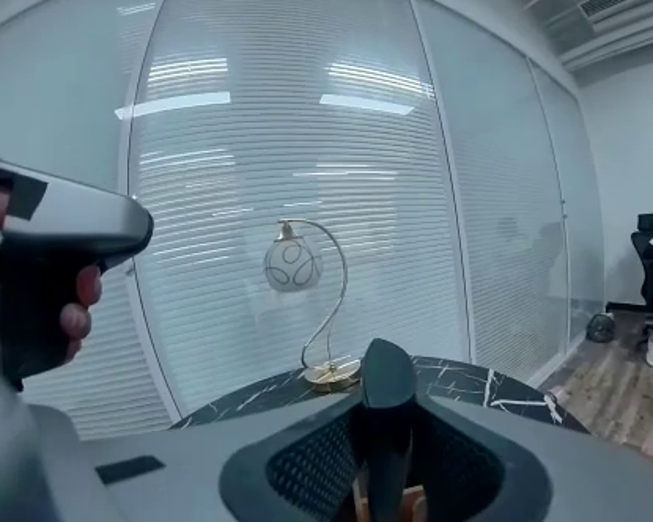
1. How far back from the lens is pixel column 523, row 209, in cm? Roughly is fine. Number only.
93
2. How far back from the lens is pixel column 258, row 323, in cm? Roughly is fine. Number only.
67
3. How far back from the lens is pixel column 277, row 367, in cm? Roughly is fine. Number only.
67
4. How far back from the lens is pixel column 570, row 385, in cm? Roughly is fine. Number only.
82
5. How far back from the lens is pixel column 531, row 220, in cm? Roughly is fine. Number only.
94
